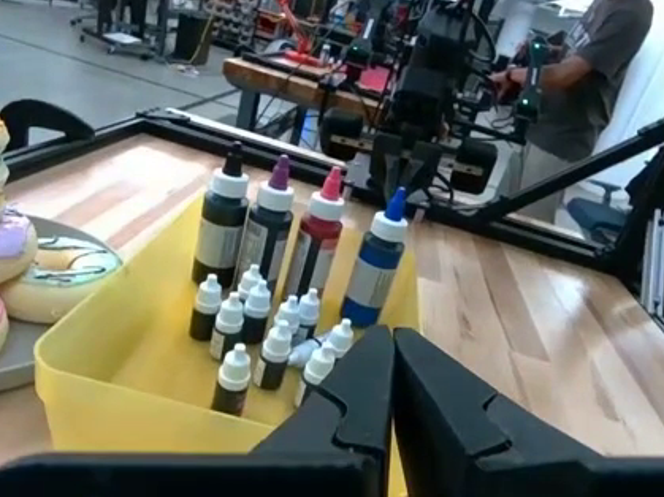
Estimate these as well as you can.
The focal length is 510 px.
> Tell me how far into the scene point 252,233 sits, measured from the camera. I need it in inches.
16 in from the camera.
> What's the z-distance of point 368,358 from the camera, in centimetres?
It's about 9 cm away.
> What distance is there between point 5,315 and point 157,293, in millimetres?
The distance is about 89 mm.
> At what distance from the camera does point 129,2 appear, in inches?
Its depth is about 168 in.
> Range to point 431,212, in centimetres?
Somewhere near 70 cm.
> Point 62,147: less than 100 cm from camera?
yep
